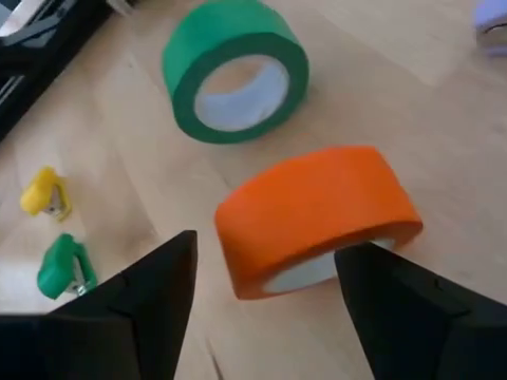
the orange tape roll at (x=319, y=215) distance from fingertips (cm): 3
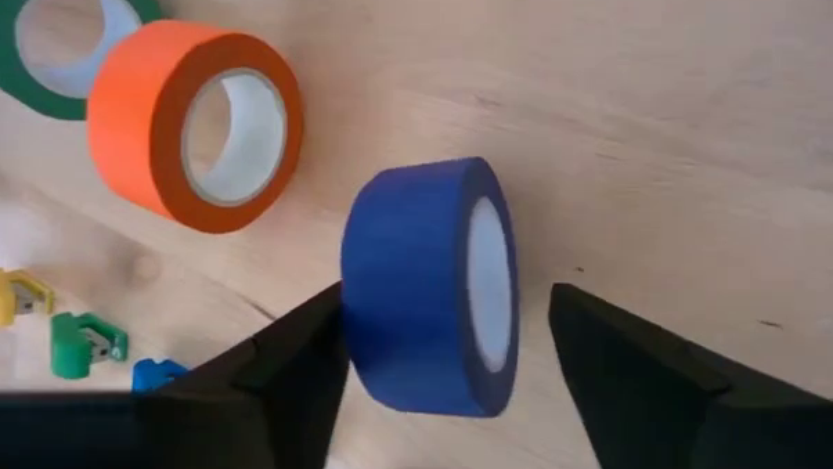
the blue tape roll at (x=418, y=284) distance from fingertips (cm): 3
